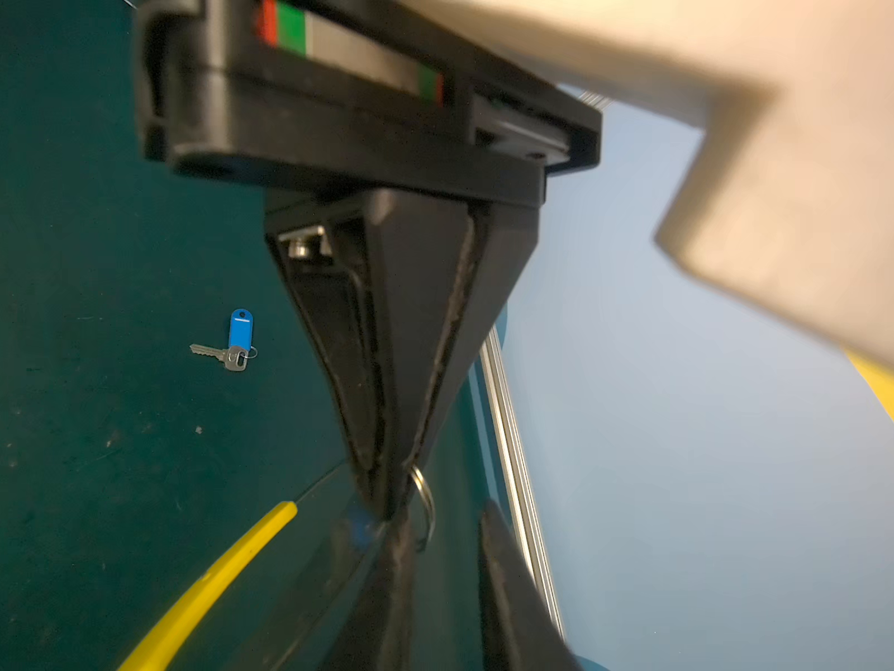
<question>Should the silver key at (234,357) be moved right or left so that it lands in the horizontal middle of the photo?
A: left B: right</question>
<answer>B</answer>
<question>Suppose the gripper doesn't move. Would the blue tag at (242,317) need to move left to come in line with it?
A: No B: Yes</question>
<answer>A</answer>
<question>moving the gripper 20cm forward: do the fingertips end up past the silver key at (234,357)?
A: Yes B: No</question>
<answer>B</answer>
